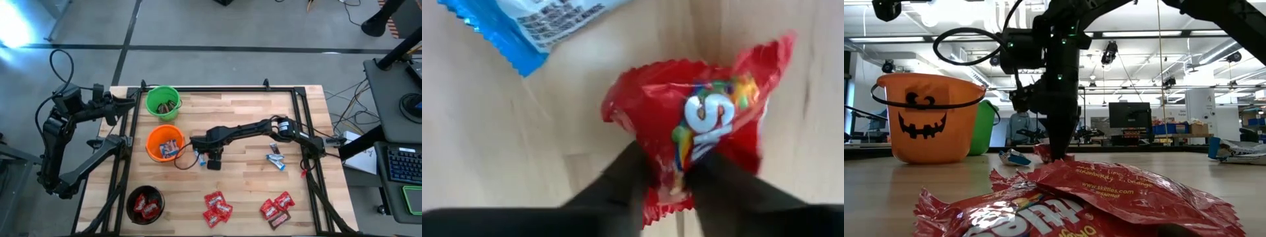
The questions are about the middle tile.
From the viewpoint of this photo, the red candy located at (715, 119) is 7.1 cm away.
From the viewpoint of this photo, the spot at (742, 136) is 8.2 cm away.
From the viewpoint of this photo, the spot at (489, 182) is 10.3 cm away.
